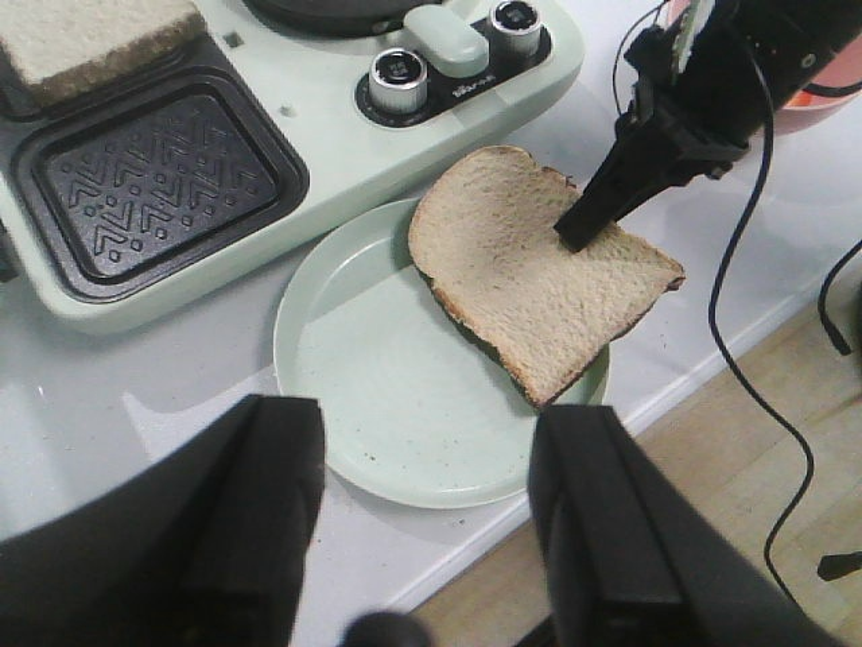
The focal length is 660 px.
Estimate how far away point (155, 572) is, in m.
0.068
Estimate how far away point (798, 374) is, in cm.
122.2
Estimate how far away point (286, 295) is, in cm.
36.8
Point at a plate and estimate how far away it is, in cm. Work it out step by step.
Pixel: (428, 423)
Opposite edges: (319, 245), (466, 505)
Apparent size = sqrt((466 - 319)^2 + (505 - 245)^2) = 299 px
True size: about 16.6 cm
Depth = focal length * true size / apparent size = 660 * 16.6 / 299 = 36.6 cm
